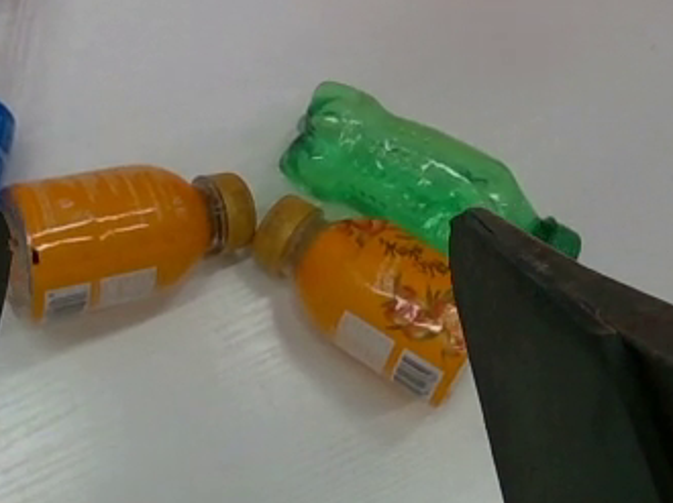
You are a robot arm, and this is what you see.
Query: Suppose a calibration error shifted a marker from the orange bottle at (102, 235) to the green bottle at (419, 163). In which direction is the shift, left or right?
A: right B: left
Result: A
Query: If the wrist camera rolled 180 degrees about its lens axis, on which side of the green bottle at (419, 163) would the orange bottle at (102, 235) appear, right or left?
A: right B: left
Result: A
